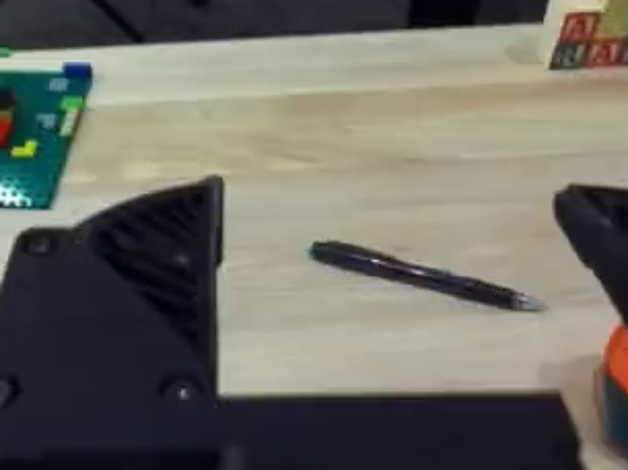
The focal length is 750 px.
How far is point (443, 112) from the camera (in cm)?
60.9
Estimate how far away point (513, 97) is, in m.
0.62
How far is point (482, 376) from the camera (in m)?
0.43
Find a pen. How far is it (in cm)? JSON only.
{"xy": [425, 277], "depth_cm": 47.2}
